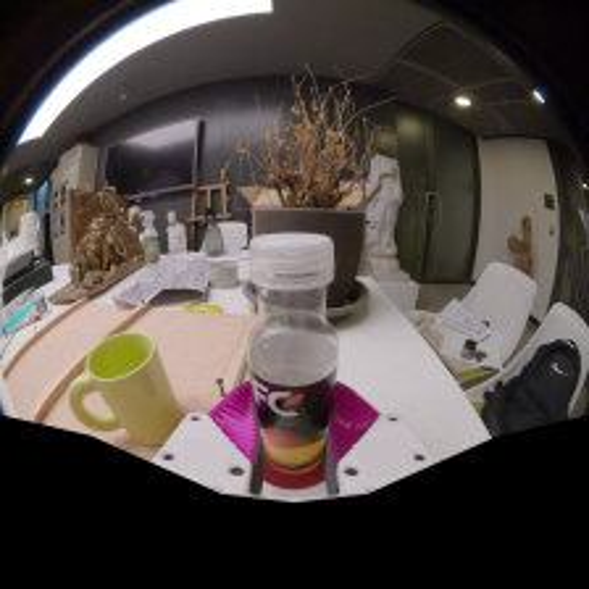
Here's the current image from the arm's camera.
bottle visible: Yes
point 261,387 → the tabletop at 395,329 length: 36.2 cm
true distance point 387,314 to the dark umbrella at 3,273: Can't see any dark umbrella
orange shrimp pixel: Can't see any orange shrimp
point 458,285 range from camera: 307.4 cm
